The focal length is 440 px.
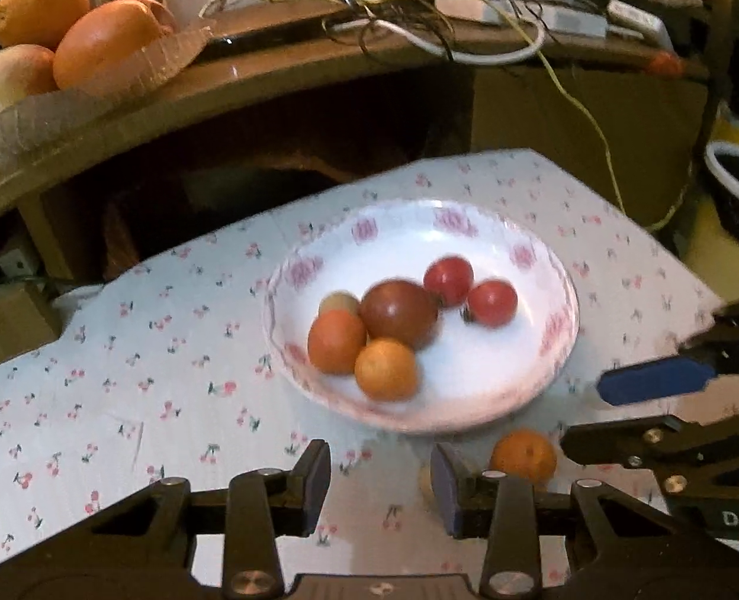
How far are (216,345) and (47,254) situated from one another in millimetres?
192

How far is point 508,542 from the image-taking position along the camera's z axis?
2.65 inches

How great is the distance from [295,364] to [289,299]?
0.05 meters

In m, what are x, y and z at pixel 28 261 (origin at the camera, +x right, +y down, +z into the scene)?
(-0.296, -0.043, 0.299)

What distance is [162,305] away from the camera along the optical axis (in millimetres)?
312

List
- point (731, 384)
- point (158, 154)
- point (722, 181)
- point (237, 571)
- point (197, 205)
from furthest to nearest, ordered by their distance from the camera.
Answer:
1. point (722, 181)
2. point (197, 205)
3. point (158, 154)
4. point (731, 384)
5. point (237, 571)

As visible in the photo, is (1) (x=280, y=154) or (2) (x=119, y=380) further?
(1) (x=280, y=154)

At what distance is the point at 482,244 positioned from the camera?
0.30 metres

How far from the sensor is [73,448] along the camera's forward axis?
0.23 m

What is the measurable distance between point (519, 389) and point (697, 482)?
12.4 centimetres

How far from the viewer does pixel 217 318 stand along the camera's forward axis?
0.975 ft

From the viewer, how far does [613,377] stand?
17.5cm

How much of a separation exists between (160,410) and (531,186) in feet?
1.18

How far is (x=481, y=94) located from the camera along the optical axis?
1.291 feet

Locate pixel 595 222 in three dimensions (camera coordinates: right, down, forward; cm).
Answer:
(19.4, -7.1, 34.4)

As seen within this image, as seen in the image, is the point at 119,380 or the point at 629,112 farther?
the point at 629,112

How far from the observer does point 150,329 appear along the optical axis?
296 millimetres

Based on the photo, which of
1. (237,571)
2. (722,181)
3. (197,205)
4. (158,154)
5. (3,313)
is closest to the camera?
(237,571)

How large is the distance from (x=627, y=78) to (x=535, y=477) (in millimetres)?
497

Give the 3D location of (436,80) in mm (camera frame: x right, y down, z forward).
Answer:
(70, -239, 433)

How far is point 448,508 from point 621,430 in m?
0.08

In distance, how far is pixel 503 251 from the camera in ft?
0.96
